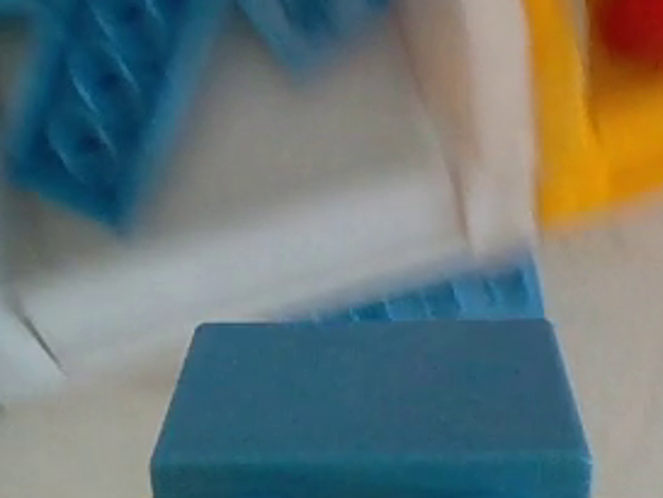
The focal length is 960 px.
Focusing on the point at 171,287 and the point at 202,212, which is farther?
the point at 202,212

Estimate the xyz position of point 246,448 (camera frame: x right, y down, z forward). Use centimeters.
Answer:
(-0.6, 1.4, 7.0)

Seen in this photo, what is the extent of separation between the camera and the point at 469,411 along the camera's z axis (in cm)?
7.4

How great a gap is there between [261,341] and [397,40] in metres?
0.163

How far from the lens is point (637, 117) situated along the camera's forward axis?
0.194 metres

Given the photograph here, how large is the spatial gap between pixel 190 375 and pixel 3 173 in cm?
15.1

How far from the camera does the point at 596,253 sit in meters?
0.238

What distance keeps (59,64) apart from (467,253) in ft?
0.314

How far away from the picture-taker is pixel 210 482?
2.76 inches

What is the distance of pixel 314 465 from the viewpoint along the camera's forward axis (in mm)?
69

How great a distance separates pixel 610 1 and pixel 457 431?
17.1 cm

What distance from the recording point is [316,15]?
221 mm

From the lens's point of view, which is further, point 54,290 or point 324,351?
point 54,290

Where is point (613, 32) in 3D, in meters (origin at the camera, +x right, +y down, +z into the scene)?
(0.067, -0.051, 0.220)

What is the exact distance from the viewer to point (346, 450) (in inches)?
2.74

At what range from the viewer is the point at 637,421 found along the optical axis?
239mm

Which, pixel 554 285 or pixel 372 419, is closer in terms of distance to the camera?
pixel 372 419

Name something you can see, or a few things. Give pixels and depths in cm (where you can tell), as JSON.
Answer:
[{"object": "white bin", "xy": [392, 20]}, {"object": "light blue lego", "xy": [372, 450], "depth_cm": 7.0}]
